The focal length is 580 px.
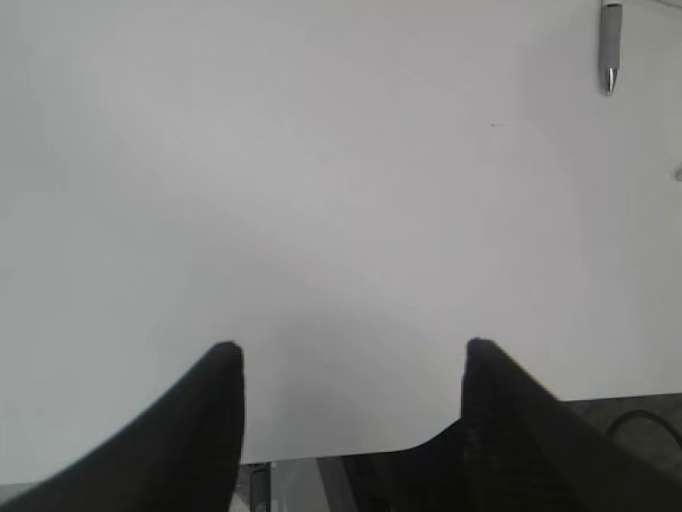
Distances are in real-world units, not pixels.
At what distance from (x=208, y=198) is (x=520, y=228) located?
0.198m

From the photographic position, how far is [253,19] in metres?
0.332

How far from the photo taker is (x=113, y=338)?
34.2 centimetres

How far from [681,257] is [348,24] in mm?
271

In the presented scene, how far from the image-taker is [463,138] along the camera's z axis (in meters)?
0.361

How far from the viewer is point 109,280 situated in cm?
33.8

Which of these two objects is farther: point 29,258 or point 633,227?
point 633,227

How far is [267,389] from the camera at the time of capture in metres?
0.361

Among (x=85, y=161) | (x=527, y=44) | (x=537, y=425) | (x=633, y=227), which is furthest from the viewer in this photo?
(x=633, y=227)

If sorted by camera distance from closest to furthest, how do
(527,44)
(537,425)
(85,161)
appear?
(537,425)
(85,161)
(527,44)

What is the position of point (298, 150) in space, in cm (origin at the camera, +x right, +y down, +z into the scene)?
(-2.6, -6.4, 34.6)

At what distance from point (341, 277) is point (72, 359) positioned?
0.163 meters

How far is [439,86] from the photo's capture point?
1.162ft

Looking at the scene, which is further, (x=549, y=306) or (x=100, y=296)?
(x=549, y=306)

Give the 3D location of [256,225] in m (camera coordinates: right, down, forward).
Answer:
(-0.051, -0.018, 0.348)

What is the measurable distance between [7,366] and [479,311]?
0.283m

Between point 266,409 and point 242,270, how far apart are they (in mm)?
88

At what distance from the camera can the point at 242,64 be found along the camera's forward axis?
33.4 cm

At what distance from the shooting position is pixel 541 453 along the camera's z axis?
0.265ft

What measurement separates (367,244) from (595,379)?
0.602ft

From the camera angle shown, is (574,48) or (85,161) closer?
(85,161)

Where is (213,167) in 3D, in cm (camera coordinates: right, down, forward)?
(-7.5, -5.2, 33.9)

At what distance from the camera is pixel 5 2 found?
0.312 m
